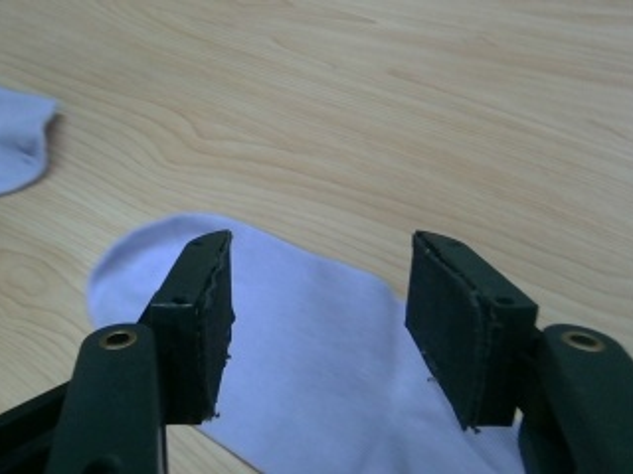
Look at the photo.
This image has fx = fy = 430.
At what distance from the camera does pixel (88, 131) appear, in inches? 10.1 in
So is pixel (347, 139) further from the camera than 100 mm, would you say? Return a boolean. true
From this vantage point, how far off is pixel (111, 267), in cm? 18.7 cm
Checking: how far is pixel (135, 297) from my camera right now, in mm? 179 mm
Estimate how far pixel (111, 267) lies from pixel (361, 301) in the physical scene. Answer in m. 0.111 m
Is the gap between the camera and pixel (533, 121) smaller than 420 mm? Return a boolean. true
